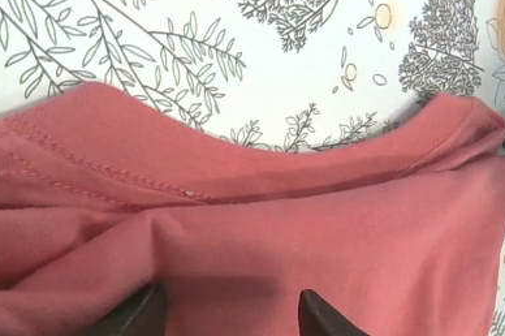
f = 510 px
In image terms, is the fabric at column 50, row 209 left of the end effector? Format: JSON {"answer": true}
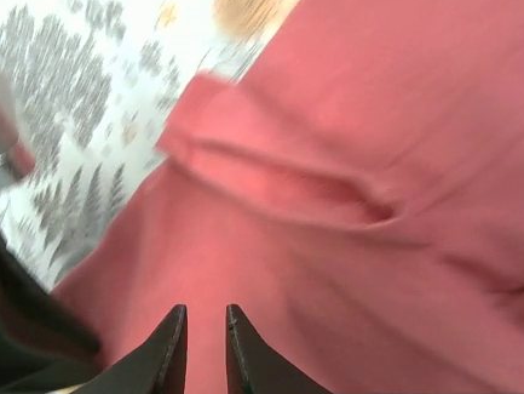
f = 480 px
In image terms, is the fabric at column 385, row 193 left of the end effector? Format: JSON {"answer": false}
